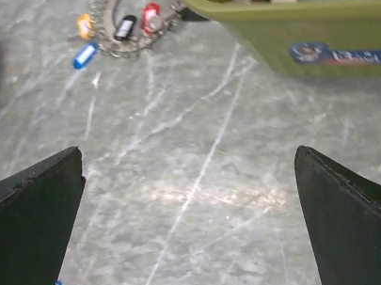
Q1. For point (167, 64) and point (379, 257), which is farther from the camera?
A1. Point (167, 64).

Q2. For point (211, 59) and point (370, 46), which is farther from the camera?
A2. Point (211, 59).

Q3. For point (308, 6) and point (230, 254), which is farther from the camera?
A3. Point (230, 254).

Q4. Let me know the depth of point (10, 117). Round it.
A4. Around 58 cm.

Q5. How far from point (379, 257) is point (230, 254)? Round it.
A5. Around 30 cm.

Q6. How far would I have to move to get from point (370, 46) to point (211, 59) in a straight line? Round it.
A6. Around 21 cm.

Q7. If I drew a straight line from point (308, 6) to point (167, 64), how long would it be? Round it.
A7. Around 27 cm.

